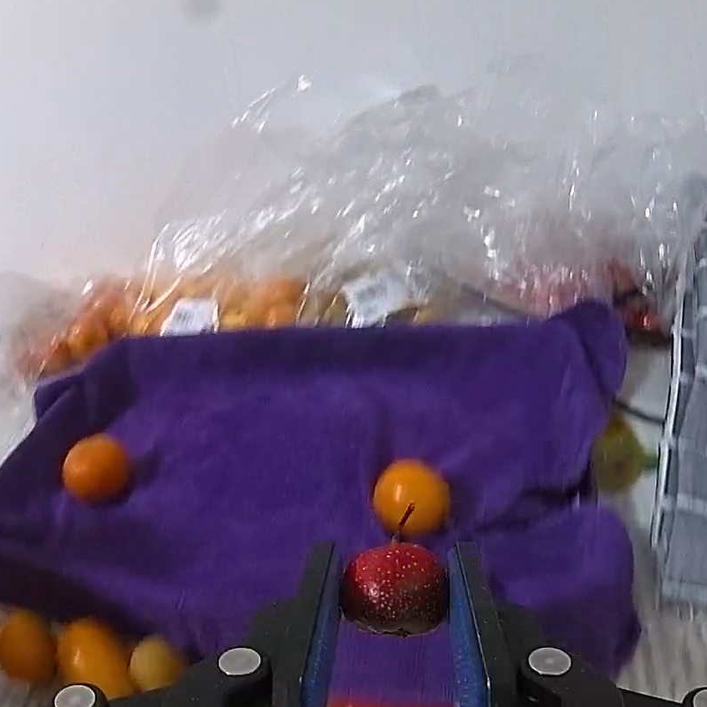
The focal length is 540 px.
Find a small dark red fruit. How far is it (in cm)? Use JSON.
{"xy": [395, 585], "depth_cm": 10.8}
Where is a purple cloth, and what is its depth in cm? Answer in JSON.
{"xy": [258, 442], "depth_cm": 31.1}
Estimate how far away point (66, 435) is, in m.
0.320
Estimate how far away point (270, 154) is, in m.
0.407
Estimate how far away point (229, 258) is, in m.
0.431
